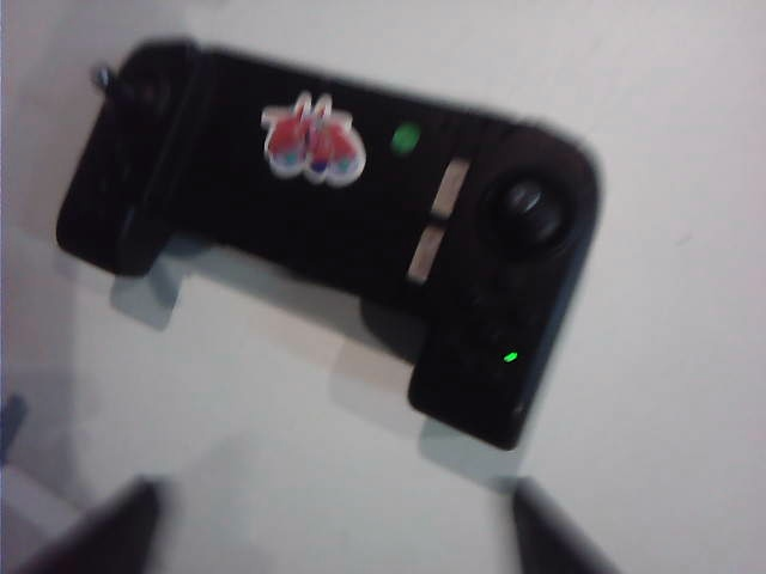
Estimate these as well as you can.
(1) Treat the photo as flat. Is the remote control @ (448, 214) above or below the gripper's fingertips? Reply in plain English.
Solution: The remote control @ (448, 214) appears above the gripper's fingertips in the photo.
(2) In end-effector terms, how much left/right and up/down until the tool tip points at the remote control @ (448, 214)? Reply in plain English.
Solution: The gripper is lined up with the remote control once it moves 26 mm right and 10 mm up.
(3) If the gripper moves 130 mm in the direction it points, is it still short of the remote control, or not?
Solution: no
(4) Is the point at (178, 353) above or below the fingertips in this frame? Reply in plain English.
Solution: In the frame, the point at (178, 353) is above the fingertips.
